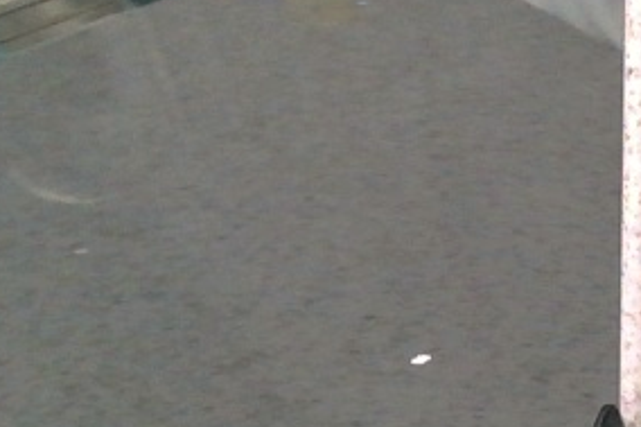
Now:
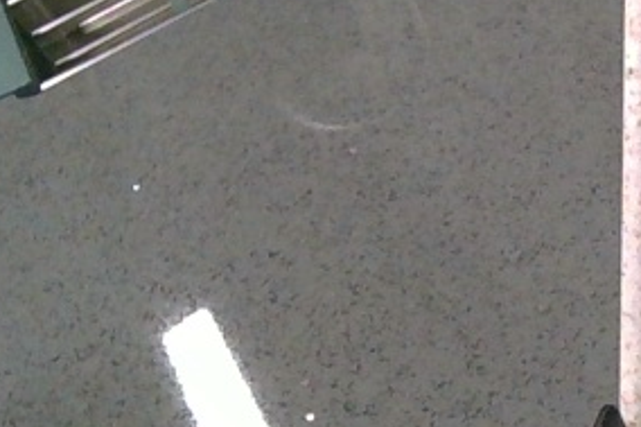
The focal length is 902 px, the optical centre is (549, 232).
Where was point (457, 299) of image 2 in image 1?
[170, 402]
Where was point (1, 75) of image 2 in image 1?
out of view
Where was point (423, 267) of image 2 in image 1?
[140, 370]
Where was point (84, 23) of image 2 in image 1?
out of view
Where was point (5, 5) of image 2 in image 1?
out of view
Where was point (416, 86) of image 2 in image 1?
[151, 191]
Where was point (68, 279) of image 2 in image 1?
out of view
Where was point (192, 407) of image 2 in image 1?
out of view
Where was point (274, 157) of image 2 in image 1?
out of view
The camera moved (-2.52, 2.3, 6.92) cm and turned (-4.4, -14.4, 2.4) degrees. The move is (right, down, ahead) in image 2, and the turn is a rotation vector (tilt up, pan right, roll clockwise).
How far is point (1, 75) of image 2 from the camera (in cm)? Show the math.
In image 1: out of view, so can't triangulate
Estimated depth: about 67.3 cm
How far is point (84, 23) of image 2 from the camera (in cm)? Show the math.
In image 1: out of view, so can't triangulate
Estimated depth: about 74.3 cm
